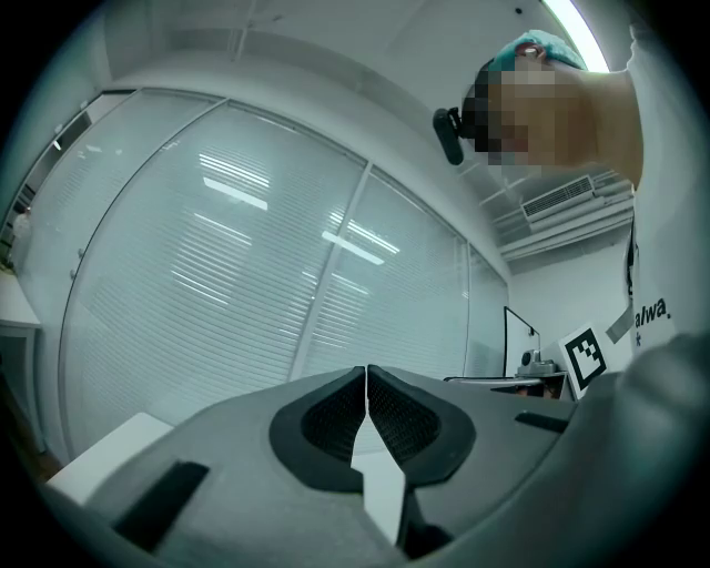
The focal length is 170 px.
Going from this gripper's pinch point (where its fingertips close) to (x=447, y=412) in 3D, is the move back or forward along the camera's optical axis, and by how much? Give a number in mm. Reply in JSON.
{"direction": "back", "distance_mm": 53}

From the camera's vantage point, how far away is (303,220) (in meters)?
0.678

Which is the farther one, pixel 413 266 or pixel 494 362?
pixel 494 362

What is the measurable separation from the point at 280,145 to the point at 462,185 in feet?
6.347

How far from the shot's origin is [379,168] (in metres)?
0.968

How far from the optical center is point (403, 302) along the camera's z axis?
84.1 centimetres

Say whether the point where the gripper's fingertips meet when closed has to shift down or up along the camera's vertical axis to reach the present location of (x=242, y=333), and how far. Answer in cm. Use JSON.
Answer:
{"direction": "down", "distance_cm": 11.6}

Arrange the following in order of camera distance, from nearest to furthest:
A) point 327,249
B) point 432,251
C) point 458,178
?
point 327,249, point 432,251, point 458,178

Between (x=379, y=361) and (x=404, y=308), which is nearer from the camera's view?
(x=379, y=361)

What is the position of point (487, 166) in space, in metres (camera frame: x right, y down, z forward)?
(1.466, -1.308, 1.365)

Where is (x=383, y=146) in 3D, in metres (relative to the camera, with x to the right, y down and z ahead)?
(0.203, -1.049, 1.069)

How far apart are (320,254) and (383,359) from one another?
0.546 meters

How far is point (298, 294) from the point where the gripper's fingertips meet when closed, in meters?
0.549

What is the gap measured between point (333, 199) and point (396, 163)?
713 mm

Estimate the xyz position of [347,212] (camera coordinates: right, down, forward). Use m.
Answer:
(-0.045, -0.352, 0.791)

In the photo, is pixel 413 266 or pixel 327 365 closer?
pixel 327 365

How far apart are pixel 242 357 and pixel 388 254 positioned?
0.789 metres

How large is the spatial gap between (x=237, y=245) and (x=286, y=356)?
0.440m

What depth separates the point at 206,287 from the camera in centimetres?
45.4

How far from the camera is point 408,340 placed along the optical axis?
806 mm

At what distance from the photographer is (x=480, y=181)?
5.433 ft

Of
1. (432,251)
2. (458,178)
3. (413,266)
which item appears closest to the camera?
(413,266)

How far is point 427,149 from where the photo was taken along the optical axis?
1.444 metres

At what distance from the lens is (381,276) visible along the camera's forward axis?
812 mm

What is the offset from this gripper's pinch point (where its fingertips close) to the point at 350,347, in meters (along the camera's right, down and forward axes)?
(-0.036, 0.214, 0.556)

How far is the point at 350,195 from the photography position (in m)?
0.827

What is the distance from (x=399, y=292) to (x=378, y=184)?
2.249ft
